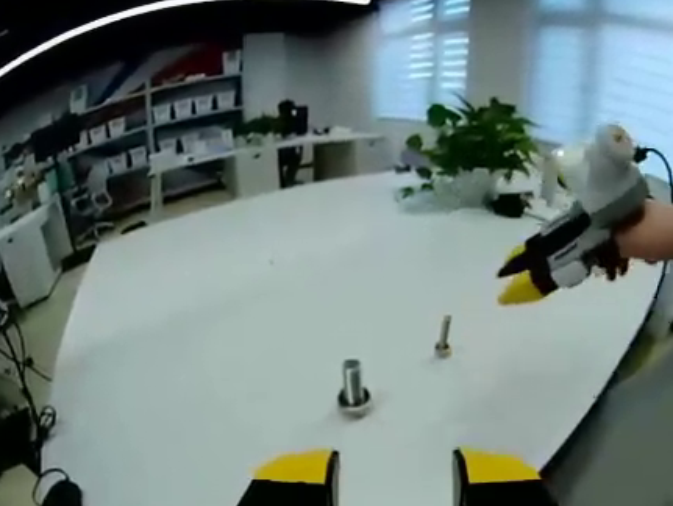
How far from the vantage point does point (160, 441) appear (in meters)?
0.299

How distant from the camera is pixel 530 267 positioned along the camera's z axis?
28.4cm

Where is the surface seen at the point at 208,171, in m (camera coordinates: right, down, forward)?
(-1.949, -1.271, 4.653)

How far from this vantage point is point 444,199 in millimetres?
980

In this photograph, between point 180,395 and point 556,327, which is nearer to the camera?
point 180,395

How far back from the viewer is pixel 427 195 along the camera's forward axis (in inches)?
36.53

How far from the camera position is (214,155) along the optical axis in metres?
2.828

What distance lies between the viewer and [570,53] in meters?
1.789

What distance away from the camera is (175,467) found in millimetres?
268

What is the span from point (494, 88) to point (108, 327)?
3.174 meters

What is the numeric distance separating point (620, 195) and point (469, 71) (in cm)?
323.5

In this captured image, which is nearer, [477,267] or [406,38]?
[477,267]

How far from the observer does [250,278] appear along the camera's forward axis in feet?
2.071

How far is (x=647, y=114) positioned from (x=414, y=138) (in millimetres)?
2005

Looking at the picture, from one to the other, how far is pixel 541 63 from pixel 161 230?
287.8 cm

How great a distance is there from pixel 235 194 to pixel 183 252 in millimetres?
2735

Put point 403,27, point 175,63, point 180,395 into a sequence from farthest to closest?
point 175,63 > point 403,27 > point 180,395

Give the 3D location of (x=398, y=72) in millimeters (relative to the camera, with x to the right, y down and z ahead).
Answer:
(655, -2223, 3565)

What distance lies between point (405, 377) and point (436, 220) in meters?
0.589

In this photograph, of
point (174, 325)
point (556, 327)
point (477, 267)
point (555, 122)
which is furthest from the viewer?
point (555, 122)

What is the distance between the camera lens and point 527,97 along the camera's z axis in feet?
7.408

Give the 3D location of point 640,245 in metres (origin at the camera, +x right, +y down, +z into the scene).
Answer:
(0.253, -0.018, 0.192)

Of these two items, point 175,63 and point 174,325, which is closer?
point 174,325
